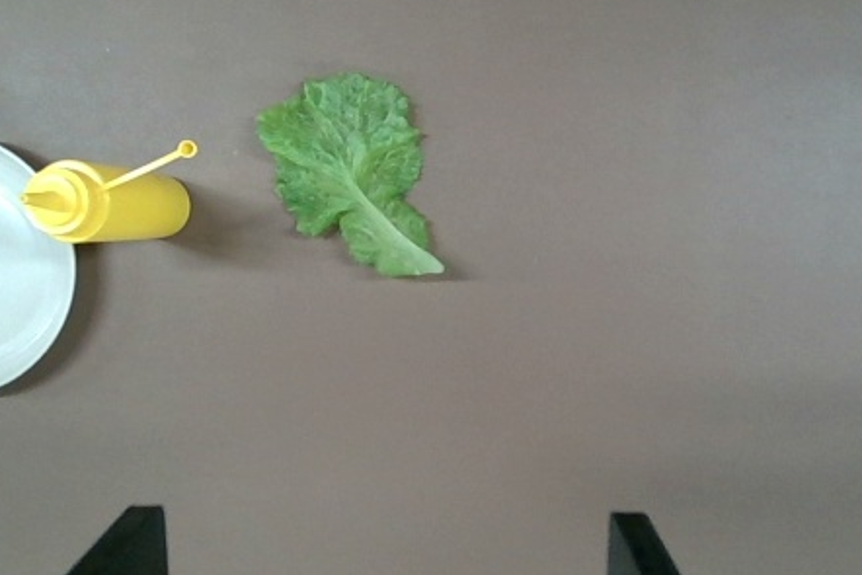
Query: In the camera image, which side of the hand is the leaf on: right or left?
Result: Left.
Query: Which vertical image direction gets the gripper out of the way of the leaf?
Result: Down.
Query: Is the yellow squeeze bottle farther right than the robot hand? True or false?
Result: False.
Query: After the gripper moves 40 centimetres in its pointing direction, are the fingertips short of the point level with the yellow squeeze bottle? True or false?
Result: False.
